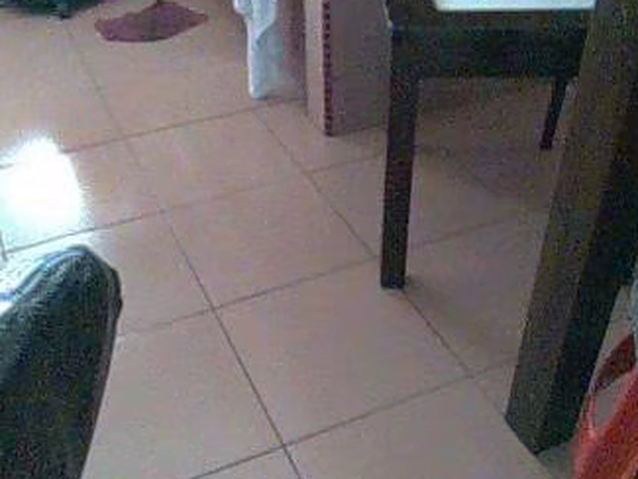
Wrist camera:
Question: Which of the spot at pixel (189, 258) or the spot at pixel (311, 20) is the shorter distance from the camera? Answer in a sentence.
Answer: Out of the spot at pixel (189, 258) and the spot at pixel (311, 20), closest to the camera is the spot at pixel (189, 258).

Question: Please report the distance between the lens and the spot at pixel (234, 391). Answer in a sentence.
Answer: In this image, the depth of the spot at pixel (234, 391) is roughly 1060 millimetres.

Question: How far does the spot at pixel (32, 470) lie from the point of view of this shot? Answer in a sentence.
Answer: From the look of it, the spot at pixel (32, 470) is 73 millimetres from the camera.

